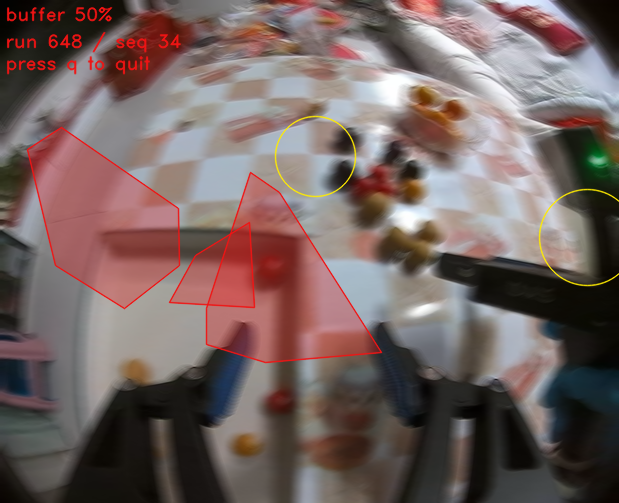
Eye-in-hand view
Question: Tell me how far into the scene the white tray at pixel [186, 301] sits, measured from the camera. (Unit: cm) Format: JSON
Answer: {"answer_cm": 18.9}

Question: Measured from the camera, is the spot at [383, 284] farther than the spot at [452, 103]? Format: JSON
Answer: {"answer": false}

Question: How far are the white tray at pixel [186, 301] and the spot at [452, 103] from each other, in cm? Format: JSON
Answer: {"answer_cm": 41.5}

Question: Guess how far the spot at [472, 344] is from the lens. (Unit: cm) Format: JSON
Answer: {"answer_cm": 19.2}

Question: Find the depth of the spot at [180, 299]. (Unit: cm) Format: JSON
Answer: {"answer_cm": 18.9}

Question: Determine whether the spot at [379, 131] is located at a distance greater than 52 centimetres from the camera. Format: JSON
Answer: {"answer": false}

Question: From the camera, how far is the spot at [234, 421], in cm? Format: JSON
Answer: {"answer_cm": 15.7}

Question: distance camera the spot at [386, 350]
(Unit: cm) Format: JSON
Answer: {"answer_cm": 8.4}

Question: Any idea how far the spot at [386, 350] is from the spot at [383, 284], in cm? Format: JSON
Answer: {"answer_cm": 13.0}

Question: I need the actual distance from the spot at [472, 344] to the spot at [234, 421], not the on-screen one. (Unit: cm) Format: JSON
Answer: {"answer_cm": 23.3}

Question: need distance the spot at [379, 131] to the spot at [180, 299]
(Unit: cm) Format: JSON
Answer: {"answer_cm": 30.6}

